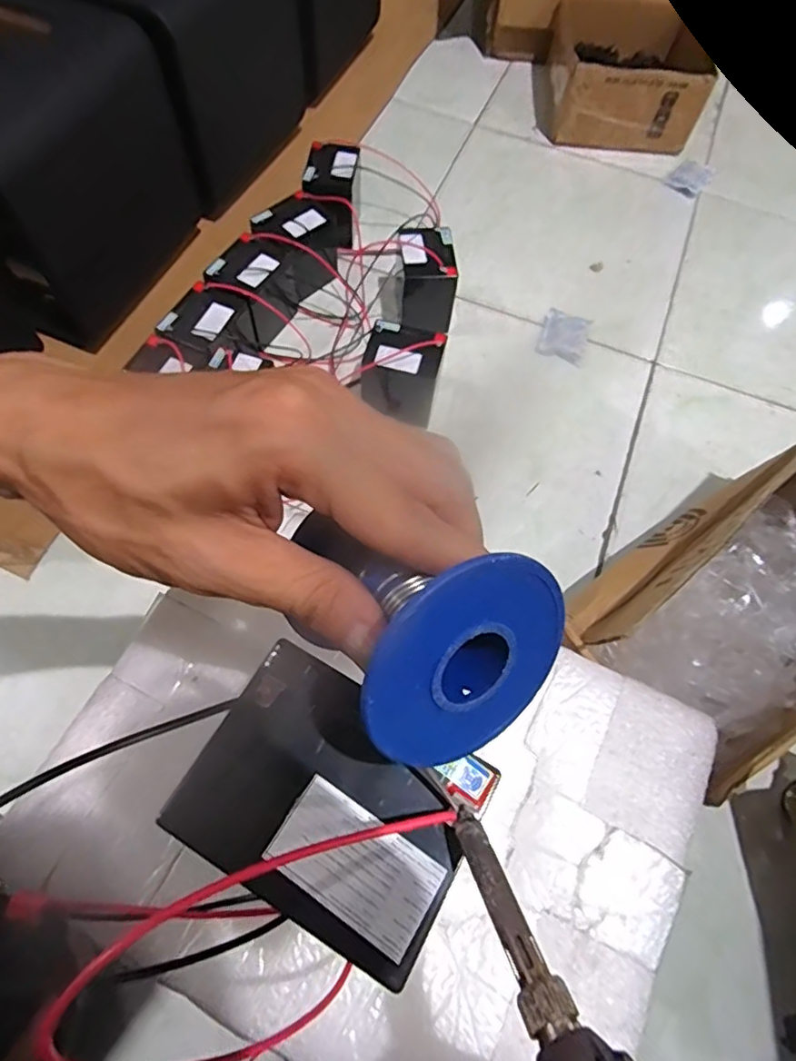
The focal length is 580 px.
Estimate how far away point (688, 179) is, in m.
0.964
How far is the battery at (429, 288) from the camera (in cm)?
77.4
